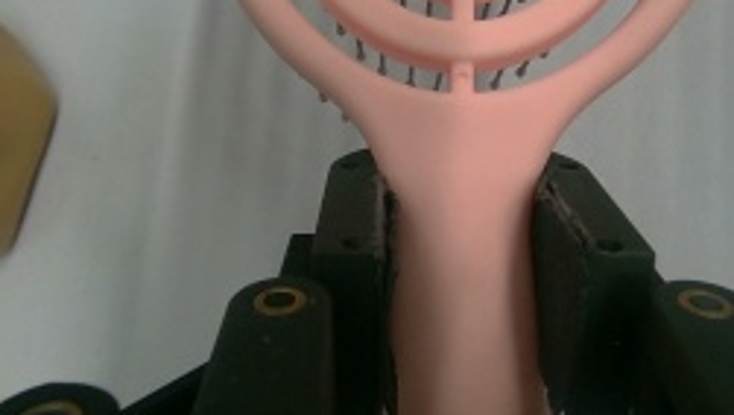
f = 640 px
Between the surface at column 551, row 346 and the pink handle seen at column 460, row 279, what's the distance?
About 1.3cm
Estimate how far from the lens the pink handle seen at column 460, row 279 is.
About 7.5cm
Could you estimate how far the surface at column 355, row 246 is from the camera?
About 6.9cm
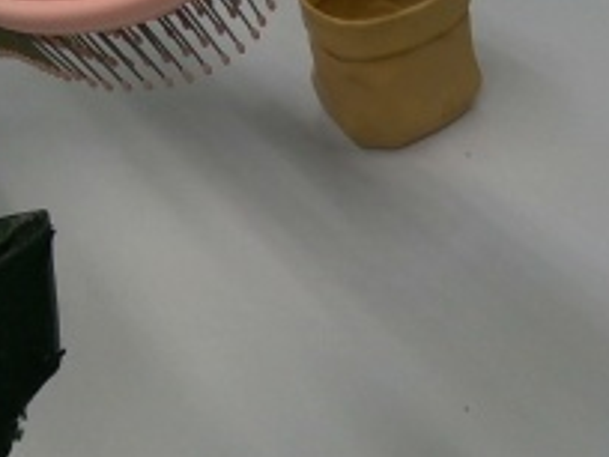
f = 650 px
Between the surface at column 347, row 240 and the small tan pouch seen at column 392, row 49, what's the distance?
About 8.7cm
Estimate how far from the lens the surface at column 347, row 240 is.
About 29.5cm
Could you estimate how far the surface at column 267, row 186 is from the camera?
About 32.4cm
